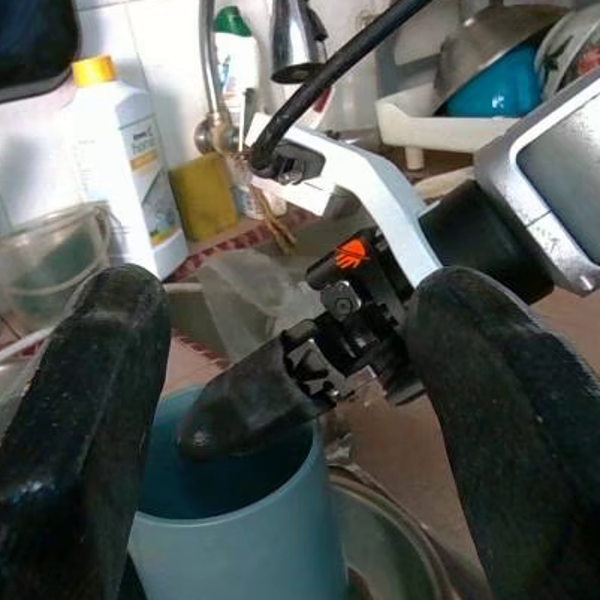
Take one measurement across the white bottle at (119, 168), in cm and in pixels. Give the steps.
Physical size ≈ 8.8 cm
Endpoints: (78, 179), (164, 158)
Size in pixels = √((164 − 78)² + (179 − 158)²) = 89 px
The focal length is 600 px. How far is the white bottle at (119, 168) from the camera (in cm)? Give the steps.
Distance = focal length × physical size / size in pixels = 600 × 8.8 / 89 = 59.3 cm
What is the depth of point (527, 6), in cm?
72.6
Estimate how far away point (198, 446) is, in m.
0.233
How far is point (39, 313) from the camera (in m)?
0.543
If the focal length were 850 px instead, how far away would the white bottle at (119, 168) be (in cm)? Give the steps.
Distance = focal length × physical size / size in pixels = 850 × 8.8 / 89 = 84.0 cm
